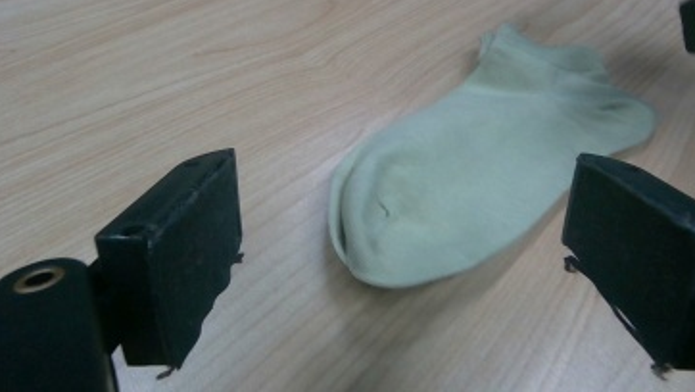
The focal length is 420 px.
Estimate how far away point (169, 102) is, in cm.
19.9
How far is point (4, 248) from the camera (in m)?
0.15
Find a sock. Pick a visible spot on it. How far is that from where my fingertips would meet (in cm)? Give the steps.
Where the fingertips would meet: pixel (400, 189), depth ≈ 11.4 cm
Sock: pixel (448, 185), depth ≈ 17.7 cm
Ahead = object depth − fingertip depth = 17.7 − 11.4 = 6.3 cm
Right of the fingertips ≈ 2.6 cm
Down from the fingertips ≈ 0.3 cm
Distance = √(ahead² + right² + down²) = √(6.3² + 2.6² + 0.3²) = 6.8 cm
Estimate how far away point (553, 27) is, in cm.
28.4
